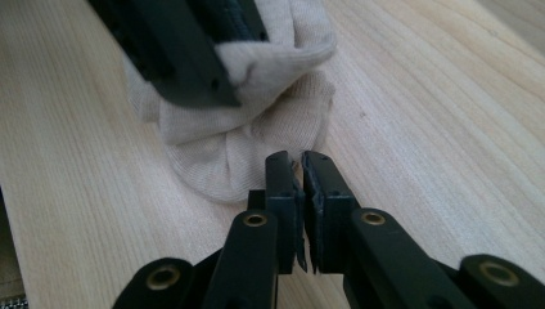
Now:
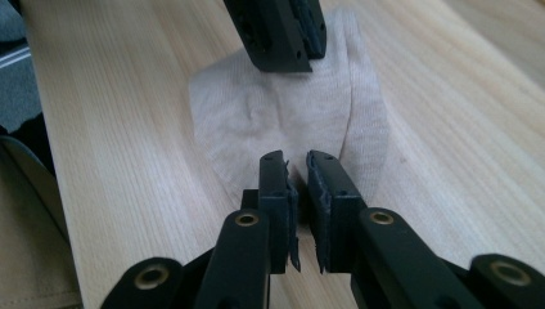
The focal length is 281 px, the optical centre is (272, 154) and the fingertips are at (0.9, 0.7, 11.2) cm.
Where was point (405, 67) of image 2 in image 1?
[365, 16]
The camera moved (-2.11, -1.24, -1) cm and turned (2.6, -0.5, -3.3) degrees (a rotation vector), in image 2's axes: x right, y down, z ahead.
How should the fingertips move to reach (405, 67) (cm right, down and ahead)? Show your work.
In image 1: (365, 16)
Lens distortion: small
Corrected for the turn = (365, 16) rotated by (-2.6, 0.5, 3.3) degrees = (373, 37)
Disparity in x = 373 - 405 = -32 px
Pixels from centre = 373 - 272 = 101 px
Depth = (focal length * move right - pixels from centre * move ahead) / disparity = (281 * (-2.11) - 101 * (-1)) / (-32) = (-592.91 - (-101)) / (-32) = -491.91 / (-32) = 15.4 cm
Right of the camera = (x - centre x) * depth / focal length = (405 - 272) * 15.4 / 281 = 7.3 cm
Down from the camera = (y - centre y) * depth / focal length = (67 - 154) * 15.4 / 281 = -4.8 cm
From the fingertips = (right, down, depth) - fingertips = (7.3, -4.8, 15.4) - (0.9, 0.7, 11.2) = (6.4, -5.5, 4.2) cm
Between the fingers? no
